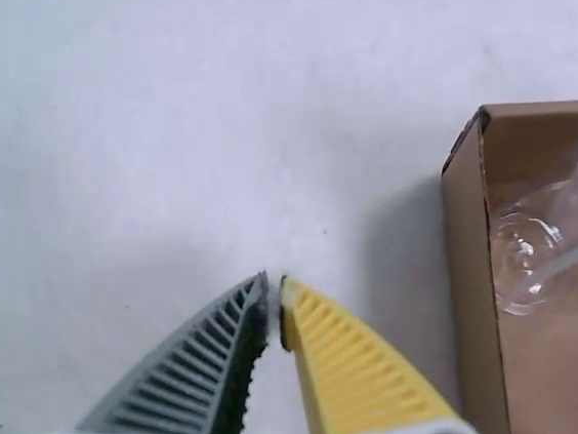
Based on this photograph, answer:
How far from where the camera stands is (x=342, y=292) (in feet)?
0.60

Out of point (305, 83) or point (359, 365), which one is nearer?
point (359, 365)

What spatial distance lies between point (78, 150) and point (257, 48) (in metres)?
0.09

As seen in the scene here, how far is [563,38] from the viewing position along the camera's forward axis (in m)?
0.21

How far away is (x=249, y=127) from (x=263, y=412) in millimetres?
115

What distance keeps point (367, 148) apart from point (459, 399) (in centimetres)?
10.4

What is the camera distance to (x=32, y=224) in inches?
7.66

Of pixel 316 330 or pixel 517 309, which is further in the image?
pixel 517 309

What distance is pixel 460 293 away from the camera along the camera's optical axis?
0.555 ft

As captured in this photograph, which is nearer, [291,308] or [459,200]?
[291,308]

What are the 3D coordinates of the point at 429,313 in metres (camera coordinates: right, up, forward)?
(0.055, -0.037, 0.181)

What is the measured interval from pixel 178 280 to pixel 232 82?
89mm

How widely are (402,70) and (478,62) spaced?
1.32 inches

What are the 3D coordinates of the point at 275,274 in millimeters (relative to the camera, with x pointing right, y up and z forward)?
(-5, -23, 186)

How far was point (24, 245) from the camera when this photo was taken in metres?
0.19

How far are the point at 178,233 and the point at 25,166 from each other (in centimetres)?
7.3

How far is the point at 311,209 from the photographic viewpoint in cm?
19.2

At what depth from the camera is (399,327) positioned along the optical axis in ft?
0.59

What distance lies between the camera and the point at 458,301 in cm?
17.1

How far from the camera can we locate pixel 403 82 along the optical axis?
20.4 cm

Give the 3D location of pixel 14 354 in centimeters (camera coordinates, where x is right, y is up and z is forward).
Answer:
(-10.7, -5.3, 18.4)
